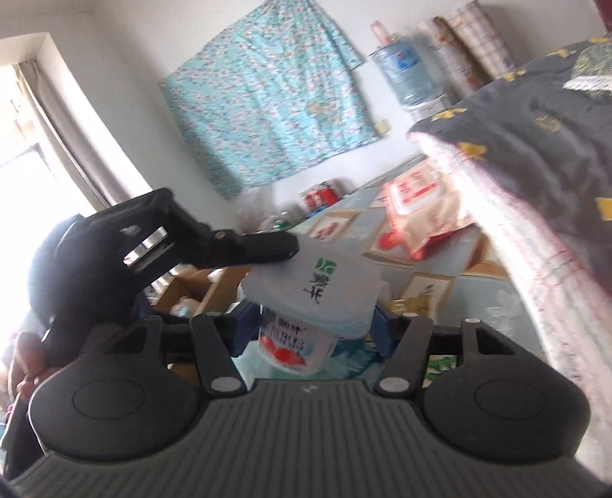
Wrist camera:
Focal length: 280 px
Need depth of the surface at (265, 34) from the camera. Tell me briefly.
The depth is 1445 millimetres.
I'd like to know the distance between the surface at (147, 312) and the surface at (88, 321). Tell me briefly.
I get 36 millimetres.
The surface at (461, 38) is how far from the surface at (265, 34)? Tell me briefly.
approx 1186 millimetres
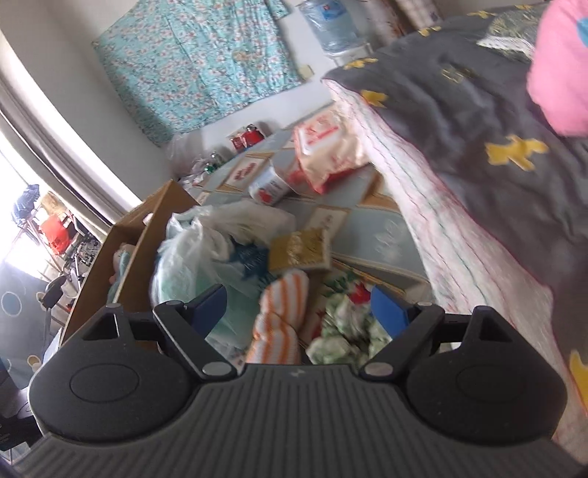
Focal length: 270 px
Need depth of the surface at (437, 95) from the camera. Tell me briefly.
The depth is 358 millimetres.
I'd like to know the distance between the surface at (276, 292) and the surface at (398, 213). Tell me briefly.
I get 171 millimetres.
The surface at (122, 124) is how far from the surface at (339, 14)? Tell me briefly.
approx 1638 millimetres
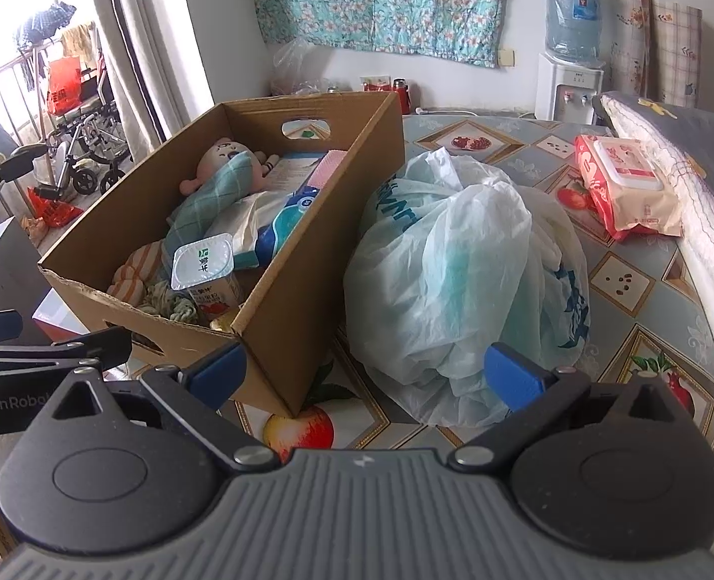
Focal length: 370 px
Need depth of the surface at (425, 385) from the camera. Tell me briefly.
The depth is 259 millimetres.
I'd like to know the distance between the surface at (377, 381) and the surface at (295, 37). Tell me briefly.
I get 1951 millimetres.
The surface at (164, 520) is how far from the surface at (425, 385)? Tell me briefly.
approx 235 millimetres
